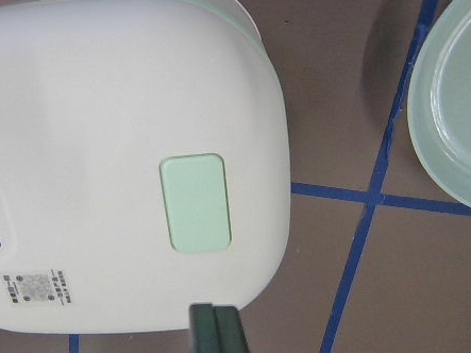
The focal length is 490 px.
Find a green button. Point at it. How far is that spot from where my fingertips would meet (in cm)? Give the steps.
Where the fingertips would meet: at (214, 338), depth ≈ 16.0 cm
Green button: at (191, 179), depth ≈ 19.6 cm
Ahead = object depth - fingertip depth = 19.6 - 16.0 = 3.6 cm
Right of the fingertips ≈ -0.6 cm
Down from the fingertips ≈ -5.0 cm
Distance = √(ahead² + right² + down²) = √(3.6² + (-0.6)² + (-5.0)²) = 6.2 cm
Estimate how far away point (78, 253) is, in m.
0.21
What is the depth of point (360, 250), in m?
0.41
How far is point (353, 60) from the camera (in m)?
0.35
